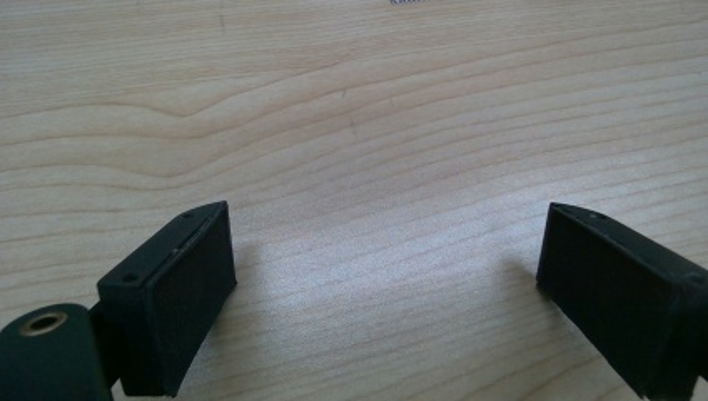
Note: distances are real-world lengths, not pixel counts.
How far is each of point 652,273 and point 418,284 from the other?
0.174 feet

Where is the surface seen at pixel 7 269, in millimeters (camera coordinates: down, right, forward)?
(20, -99, 102)

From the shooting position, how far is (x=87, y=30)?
0.149 m

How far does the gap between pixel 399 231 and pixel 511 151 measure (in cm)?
4.9

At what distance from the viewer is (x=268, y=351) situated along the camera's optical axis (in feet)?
0.305

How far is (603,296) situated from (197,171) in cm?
11.4

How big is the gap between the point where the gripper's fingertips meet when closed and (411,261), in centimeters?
1.5

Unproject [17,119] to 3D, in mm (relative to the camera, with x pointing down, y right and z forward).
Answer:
(-29, -119, 128)

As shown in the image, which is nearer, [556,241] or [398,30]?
[556,241]

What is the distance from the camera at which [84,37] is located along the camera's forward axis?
147mm

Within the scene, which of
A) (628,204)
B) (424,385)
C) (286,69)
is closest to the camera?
(424,385)

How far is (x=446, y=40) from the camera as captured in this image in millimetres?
146

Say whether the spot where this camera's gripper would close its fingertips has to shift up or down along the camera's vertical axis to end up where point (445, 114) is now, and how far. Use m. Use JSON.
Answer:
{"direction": "up", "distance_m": 0.038}

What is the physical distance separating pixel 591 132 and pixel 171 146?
0.473ft

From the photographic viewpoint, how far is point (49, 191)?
0.374ft

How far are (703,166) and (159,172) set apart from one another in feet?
0.584

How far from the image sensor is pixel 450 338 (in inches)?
3.72

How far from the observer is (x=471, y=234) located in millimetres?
108

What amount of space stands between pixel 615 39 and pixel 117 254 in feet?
0.647

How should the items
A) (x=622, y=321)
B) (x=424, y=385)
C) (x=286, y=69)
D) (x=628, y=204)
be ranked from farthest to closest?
(x=286, y=69)
(x=628, y=204)
(x=424, y=385)
(x=622, y=321)

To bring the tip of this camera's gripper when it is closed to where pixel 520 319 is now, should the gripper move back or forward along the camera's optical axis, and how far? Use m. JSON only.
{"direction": "back", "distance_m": 0.017}

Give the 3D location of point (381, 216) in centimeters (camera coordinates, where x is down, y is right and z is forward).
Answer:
(0.5, 0.8, 11.0)

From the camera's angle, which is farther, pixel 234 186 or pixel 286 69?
pixel 286 69

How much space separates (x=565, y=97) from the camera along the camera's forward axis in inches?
5.19

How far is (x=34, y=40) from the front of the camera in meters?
0.146

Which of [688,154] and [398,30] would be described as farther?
[398,30]

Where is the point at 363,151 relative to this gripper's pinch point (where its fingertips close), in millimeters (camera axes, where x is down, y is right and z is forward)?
(-24, -7, 7)
